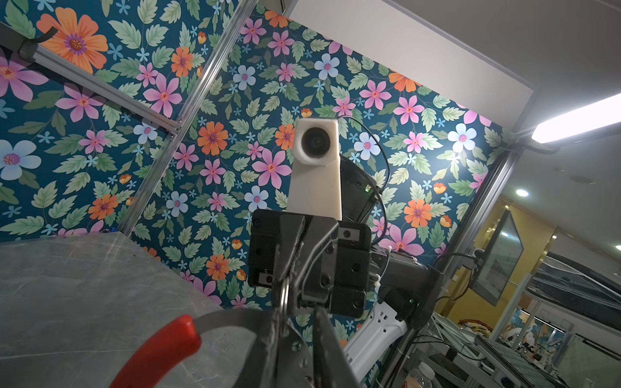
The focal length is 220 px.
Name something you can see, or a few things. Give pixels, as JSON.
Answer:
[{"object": "keyring", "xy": [285, 297]}]

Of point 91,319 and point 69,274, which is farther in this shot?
point 69,274

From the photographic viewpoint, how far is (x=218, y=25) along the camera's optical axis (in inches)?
29.26

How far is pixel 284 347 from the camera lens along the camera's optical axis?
2.87 inches

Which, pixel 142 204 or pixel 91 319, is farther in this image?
pixel 142 204

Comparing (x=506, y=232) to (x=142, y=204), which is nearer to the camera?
(x=506, y=232)

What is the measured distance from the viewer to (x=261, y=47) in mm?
795

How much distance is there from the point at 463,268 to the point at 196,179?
929mm

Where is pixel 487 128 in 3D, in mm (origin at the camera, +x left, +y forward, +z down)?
(-607, 694, -204)

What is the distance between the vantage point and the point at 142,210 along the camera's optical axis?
80.9cm

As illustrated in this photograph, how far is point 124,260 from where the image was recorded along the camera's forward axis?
640 mm

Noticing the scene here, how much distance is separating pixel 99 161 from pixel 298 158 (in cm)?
71.8

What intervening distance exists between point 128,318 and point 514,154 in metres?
1.124

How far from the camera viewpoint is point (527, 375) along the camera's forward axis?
467mm

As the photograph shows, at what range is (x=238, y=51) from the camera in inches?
31.73

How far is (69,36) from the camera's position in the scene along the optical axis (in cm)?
43.9

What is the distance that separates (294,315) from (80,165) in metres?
0.757

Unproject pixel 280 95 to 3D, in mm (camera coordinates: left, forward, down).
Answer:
(63, 779, -339)
